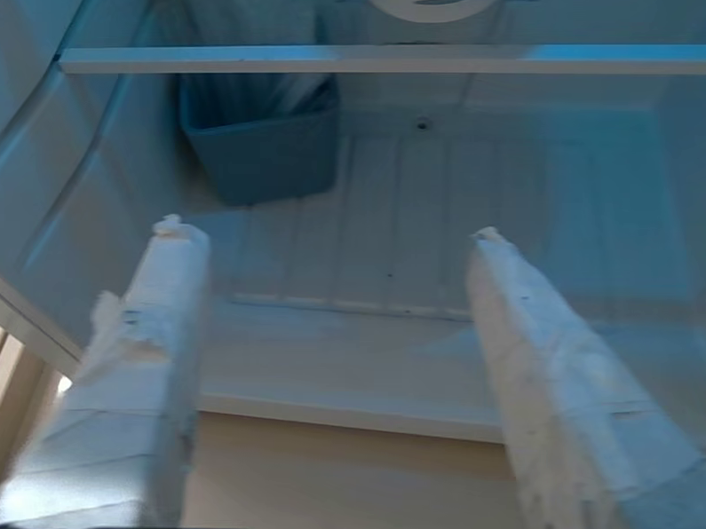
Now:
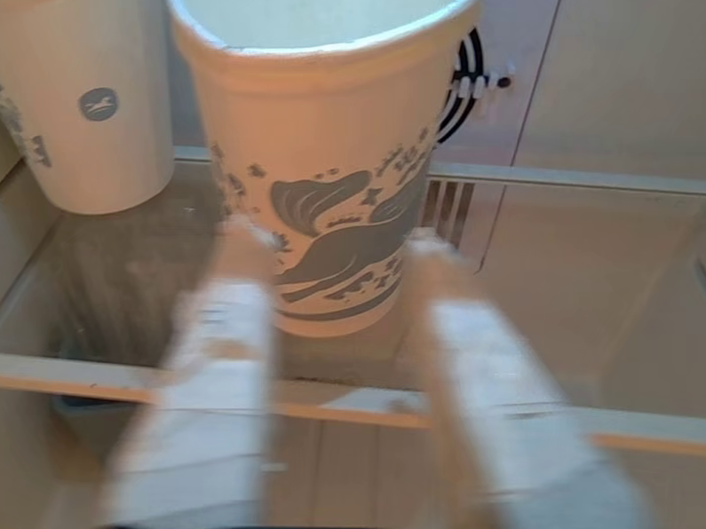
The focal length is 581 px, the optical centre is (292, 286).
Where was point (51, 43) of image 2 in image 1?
out of view
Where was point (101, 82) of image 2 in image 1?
out of view
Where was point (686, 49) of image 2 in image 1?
out of view
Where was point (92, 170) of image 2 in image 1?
out of view
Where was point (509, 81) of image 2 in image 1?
out of view
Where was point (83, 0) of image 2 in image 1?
out of view
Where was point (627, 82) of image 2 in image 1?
out of view
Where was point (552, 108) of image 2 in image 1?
out of view
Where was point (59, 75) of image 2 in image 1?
out of view
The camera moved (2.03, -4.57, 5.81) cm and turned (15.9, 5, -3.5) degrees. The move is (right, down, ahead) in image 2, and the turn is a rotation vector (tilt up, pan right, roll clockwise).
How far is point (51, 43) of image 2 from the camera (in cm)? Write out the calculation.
Same point in image 1: out of view, so can't triangulate
Estimated depth: about 21.6 cm
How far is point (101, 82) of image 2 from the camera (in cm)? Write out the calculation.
Same point in image 1: out of view, so can't triangulate
Estimated depth: about 23.4 cm
